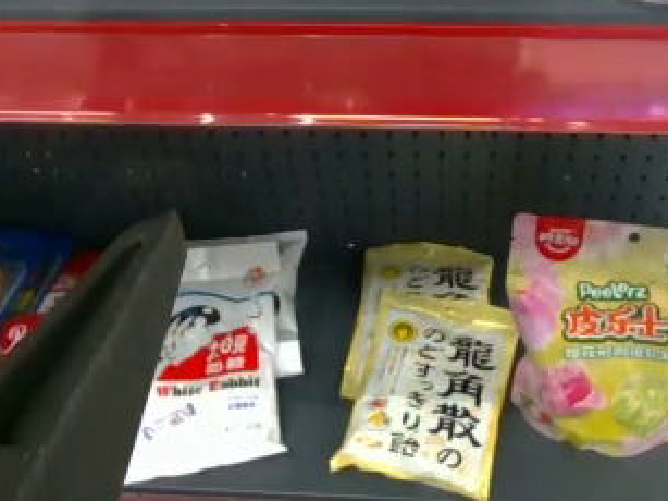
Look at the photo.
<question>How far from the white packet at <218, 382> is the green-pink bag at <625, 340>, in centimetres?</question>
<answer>Looks like 34.2 centimetres.</answer>
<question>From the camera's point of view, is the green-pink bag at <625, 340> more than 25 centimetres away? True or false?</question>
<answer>True</answer>
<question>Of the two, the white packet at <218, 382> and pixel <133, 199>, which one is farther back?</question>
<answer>Pixel <133, 199>, by depth.</answer>
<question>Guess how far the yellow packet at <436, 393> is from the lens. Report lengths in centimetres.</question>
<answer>Estimated at 61.6 centimetres.</answer>
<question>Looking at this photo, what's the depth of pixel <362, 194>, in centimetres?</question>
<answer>Looks like 73.1 centimetres.</answer>
